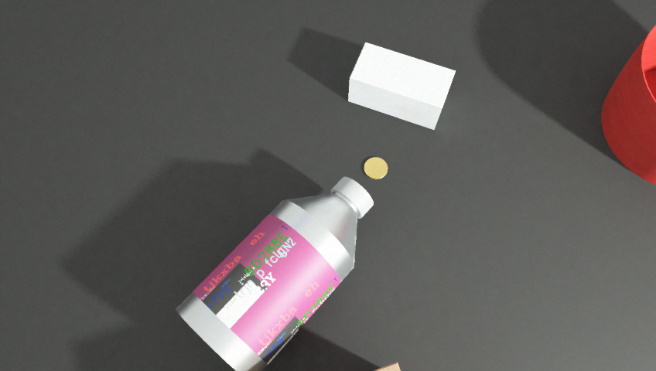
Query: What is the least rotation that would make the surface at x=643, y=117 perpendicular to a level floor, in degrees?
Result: 3
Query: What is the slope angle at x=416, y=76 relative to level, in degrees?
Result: 0
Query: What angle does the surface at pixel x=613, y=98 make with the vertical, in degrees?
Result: 6
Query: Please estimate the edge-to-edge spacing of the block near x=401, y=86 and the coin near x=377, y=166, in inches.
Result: 1.6
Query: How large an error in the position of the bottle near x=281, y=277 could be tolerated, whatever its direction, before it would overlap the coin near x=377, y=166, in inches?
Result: 1.3
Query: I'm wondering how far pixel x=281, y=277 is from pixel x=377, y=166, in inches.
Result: 5.6
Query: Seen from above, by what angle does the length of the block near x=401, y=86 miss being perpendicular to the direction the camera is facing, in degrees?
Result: 21
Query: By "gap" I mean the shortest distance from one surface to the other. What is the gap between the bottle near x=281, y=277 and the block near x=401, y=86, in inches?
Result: 3.3
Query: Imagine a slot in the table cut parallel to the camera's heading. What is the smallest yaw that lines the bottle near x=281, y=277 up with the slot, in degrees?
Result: 42
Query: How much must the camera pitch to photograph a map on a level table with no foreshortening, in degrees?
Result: 23
